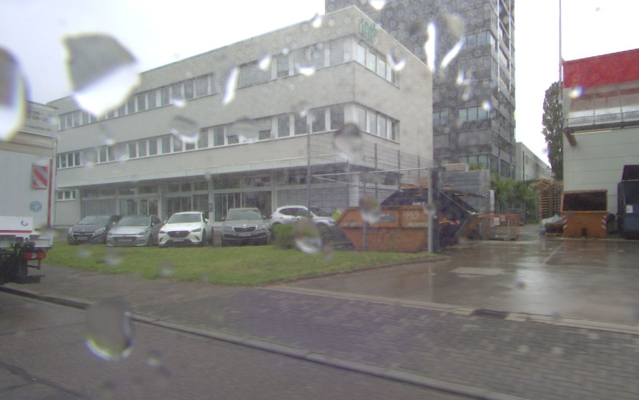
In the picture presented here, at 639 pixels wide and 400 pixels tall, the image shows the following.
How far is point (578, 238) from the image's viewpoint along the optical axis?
703 inches

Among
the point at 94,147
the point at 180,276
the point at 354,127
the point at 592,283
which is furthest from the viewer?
the point at 94,147

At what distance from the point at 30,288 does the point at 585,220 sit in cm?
1962

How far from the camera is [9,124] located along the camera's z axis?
8132 mm

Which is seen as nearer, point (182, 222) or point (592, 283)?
point (592, 283)

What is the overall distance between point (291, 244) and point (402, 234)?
3.96 metres

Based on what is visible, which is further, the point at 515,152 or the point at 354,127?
the point at 515,152

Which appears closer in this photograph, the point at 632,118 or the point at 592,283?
the point at 592,283

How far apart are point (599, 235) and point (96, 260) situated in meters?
19.6

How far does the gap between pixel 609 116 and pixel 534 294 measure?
13.8 m

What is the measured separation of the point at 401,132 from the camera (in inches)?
1110

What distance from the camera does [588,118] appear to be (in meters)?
17.0

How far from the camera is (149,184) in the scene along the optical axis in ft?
114

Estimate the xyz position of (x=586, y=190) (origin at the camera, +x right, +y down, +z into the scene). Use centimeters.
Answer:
(1411, -48, 2102)

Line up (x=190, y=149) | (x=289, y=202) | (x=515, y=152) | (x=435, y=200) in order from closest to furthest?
(x=435, y=200), (x=289, y=202), (x=190, y=149), (x=515, y=152)

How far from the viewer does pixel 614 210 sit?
66.5 ft

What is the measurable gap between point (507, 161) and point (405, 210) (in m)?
59.9

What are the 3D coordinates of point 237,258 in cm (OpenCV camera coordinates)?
(-237, 165, 1210)

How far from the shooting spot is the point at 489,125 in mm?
56912

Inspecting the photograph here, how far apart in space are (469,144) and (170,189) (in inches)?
1662

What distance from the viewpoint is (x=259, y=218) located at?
18.9 m

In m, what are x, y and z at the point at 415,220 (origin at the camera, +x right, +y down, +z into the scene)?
(3.03, 0.61, 12.80)

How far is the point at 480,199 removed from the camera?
1808 centimetres
